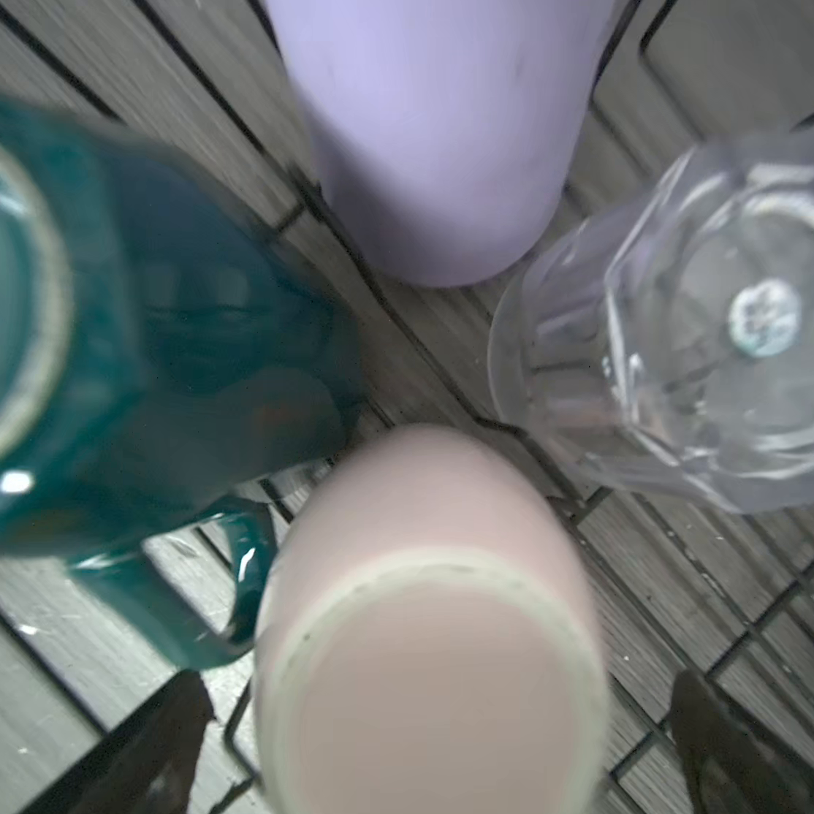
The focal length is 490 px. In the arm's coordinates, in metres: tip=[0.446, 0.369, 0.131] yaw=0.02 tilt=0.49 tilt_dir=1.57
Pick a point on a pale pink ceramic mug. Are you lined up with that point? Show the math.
Pale pink ceramic mug: at (412, 565)
Going straight down, the gripper lands at: (435, 693)
Gap right in the picture ~ -0.004 m
Gap up in the picture ~ 0.029 m
Picture right, in the arm's axes = (cos(yaw), sin(yaw)) = (cos(0.02), sin(0.02)) = (1.000, 0.020)
Picture up, in the arm's axes = (-sin(yaw), cos(yaw)) = (-0.020, 1.000)
Move = gap right * picture right + gap up * picture up = -0.004 * (1.000, 0.020) + 0.029 * (-0.020, 1.000) = (-0.005, 0.029) m
Goal = tip + move = (0.446, 0.369) + (-0.005, 0.029) = (0.441, 0.398) m
Distance to move = sqrt((-0.005)**2 + 0.029**2) = 0.029 m
Lined up (within 0.02 m)? 0.029 >= 0.02, so no
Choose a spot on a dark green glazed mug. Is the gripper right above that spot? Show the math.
Dark green glazed mug: at (57, 346)
Going straight down, the gripper lands at: (435, 693)
Gap right in the picture ~ -0.048 m
Gap up in the picture ~ 0.058 m
Picture right, in the arm's axes = (cos(yaw), sin(yaw)) = (cos(0.02), sin(0.02)) = (1.000, 0.020)
Picture up, in the arm's axes = (-sin(yaw), cos(yaw)) = (-0.020, 1.000)
Move = gap right * picture right + gap up * picture up = -0.048 * (1.000, 0.020) + 0.058 * (-0.020, 1.000) = (-0.049, 0.057) m
Goal = tip + move = (0.446, 0.369) + (-0.049, 0.057) = (0.397, 0.426) m
Distance to move = sqrt((-0.049)**2 + 0.057**2) = 0.075 m
Lined up (within 0.02 m)? 0.075 >= 0.02, so no
